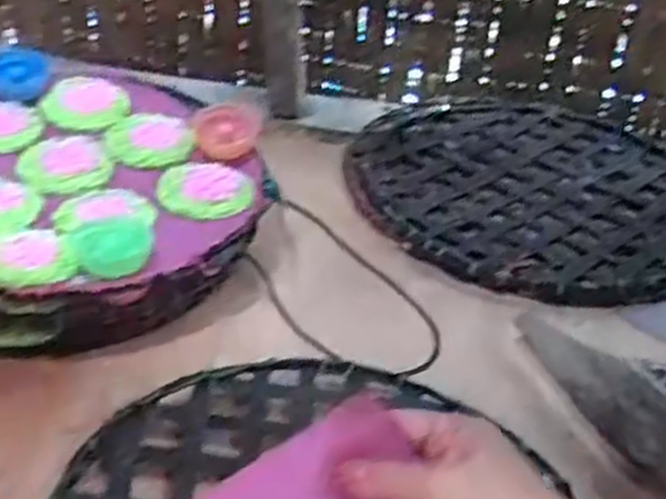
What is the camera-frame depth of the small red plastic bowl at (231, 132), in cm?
82.3
